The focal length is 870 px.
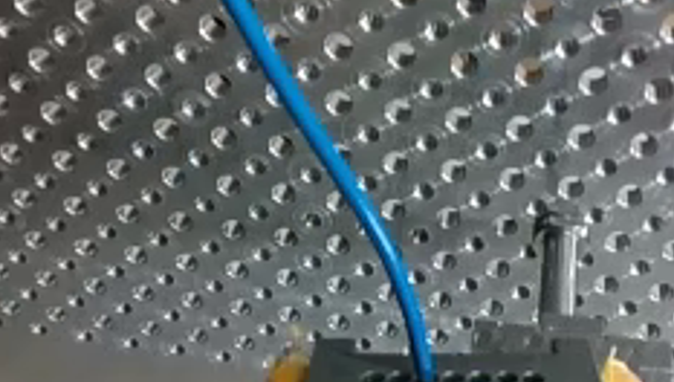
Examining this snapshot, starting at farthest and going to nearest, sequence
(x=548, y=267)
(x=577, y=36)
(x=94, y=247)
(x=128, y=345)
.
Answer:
(x=128, y=345)
(x=94, y=247)
(x=548, y=267)
(x=577, y=36)

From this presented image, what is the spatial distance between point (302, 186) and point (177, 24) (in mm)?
68

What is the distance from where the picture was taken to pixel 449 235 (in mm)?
313

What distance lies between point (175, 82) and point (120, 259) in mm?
89

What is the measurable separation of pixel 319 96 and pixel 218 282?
0.339 feet

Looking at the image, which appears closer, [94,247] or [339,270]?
[339,270]

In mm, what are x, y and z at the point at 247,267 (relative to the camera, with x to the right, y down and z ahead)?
(-35, 30, 348)

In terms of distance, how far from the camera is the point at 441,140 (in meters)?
0.292

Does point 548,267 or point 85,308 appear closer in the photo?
point 548,267

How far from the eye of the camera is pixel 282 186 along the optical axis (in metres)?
0.322

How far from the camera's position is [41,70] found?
314 mm

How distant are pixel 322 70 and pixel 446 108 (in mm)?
42

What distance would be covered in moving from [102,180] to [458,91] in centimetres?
13.9

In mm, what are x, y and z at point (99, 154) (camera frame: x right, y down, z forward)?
(-85, -12, 329)

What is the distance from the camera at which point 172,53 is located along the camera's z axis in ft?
0.976

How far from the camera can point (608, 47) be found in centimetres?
26.0

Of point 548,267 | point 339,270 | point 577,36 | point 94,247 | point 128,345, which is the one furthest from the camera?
point 128,345

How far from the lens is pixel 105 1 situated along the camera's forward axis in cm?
29.2

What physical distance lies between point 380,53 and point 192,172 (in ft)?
0.286

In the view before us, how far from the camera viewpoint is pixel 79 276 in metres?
0.368

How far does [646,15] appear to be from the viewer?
0.251m

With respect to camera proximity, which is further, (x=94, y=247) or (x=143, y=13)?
(x=94, y=247)

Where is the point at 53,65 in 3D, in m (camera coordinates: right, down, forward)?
(-0.094, -0.041, 0.312)
